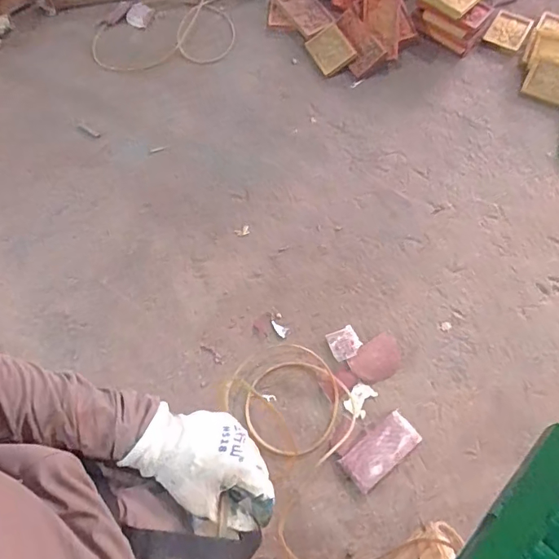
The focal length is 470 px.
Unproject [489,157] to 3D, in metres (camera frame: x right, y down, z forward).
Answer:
(0.702, -0.407, 1.562)

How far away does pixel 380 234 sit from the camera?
148.4 cm

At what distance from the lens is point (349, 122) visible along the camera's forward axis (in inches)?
65.13

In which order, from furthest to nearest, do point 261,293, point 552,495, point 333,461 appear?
point 261,293, point 333,461, point 552,495

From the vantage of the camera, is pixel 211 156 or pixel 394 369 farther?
pixel 211 156

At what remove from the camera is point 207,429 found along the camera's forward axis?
1.452ft

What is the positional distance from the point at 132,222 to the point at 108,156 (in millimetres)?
275

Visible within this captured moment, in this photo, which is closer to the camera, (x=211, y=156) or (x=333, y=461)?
(x=333, y=461)

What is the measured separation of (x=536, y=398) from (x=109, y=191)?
144.2 cm

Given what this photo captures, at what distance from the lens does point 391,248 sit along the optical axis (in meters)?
1.463

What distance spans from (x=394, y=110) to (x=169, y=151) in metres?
0.801

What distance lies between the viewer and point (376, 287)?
4.675ft

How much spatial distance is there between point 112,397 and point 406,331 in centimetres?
107.9

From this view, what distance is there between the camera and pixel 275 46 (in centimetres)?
175.6

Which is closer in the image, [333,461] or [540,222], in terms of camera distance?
[333,461]

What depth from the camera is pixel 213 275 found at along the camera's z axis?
4.759 ft

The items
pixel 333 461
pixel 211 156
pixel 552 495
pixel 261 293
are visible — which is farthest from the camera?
pixel 211 156

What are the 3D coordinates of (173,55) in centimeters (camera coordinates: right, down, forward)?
(-39.1, -83.2, 173.1)

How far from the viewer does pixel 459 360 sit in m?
1.350

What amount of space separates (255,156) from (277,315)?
598 millimetres

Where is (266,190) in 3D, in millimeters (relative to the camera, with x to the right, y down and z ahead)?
(-45, -296, 1550)

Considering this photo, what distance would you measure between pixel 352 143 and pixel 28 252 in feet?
3.659

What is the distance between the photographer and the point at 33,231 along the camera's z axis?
1.482 metres
